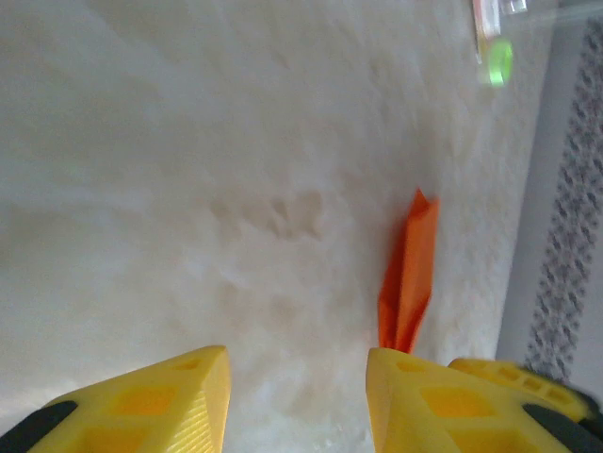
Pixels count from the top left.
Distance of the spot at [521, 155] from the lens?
About 57.9 centimetres.
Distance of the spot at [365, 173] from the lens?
About 24.1 centimetres.
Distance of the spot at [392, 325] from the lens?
About 29.6 centimetres.
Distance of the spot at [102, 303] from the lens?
About 12.7 centimetres.
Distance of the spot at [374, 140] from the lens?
About 24.4 centimetres.
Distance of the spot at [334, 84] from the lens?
About 20.4 centimetres.
